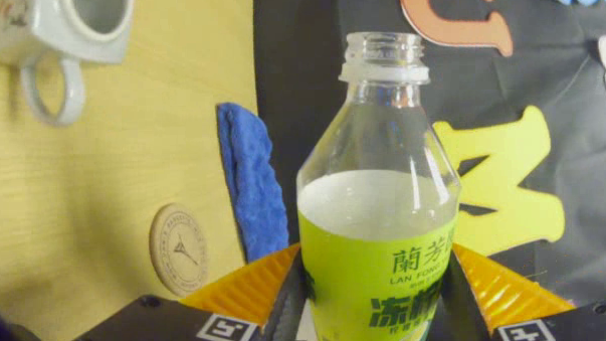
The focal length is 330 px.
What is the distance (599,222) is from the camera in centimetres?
57.4

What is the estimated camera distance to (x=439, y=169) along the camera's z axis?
0.103 m

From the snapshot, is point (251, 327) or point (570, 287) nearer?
point (251, 327)

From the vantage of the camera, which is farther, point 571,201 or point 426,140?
point 571,201

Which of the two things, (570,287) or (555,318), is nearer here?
(555,318)

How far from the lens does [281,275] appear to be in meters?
0.123

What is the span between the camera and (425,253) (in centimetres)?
10.1

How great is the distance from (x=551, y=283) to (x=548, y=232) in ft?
0.518

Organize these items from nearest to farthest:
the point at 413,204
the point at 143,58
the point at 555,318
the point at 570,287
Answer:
the point at 555,318 < the point at 413,204 < the point at 143,58 < the point at 570,287

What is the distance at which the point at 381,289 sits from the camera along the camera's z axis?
0.107 m

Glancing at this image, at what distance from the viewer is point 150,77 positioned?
283mm

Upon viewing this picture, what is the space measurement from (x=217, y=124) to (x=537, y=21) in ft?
2.918

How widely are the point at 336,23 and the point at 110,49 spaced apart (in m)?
0.561

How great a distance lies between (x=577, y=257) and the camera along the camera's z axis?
0.572 metres

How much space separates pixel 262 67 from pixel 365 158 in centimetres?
62.2

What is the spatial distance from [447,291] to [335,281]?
0.049 meters

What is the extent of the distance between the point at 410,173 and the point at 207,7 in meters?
0.465

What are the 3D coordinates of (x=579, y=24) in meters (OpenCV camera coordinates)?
(0.851, -0.483, 0.618)

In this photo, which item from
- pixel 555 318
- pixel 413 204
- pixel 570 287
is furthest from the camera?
pixel 570 287

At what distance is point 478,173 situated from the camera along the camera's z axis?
0.619 m

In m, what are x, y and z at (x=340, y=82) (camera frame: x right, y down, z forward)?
(0.076, -0.207, 0.648)

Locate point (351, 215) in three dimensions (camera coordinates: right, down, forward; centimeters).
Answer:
(1.5, 1.7, 10.2)

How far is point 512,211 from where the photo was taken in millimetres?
604
